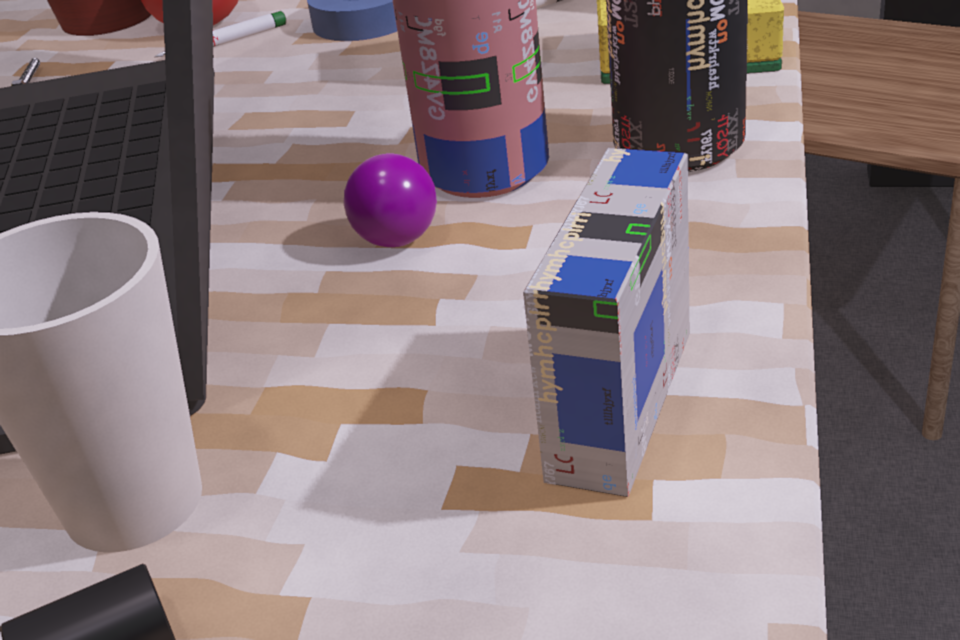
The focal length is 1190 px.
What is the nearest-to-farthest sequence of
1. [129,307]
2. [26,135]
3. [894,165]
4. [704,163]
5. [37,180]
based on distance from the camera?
1. [129,307]
2. [704,163]
3. [37,180]
4. [26,135]
5. [894,165]

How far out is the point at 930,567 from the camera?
5.051ft

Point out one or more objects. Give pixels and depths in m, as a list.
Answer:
- pen (245, 29): 0.741 m
- box (610, 319): 0.334 m

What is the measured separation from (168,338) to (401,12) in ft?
0.680

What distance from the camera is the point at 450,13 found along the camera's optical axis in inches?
19.17

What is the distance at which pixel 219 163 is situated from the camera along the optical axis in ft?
1.976

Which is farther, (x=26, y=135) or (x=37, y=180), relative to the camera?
(x=26, y=135)

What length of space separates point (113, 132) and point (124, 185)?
0.216 feet

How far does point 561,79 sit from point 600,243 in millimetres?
305

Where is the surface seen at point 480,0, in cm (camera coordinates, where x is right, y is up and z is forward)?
(0.0, 13.0, 48.5)

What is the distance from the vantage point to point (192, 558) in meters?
0.372

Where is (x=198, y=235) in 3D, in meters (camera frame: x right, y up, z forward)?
(-0.093, 0.028, 0.391)

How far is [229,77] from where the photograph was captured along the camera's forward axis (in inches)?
27.39

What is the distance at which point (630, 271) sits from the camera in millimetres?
341

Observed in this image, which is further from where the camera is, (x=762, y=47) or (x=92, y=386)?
(x=762, y=47)

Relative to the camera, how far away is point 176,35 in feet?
1.157

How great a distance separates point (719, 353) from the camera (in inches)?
16.84

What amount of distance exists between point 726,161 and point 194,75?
265mm
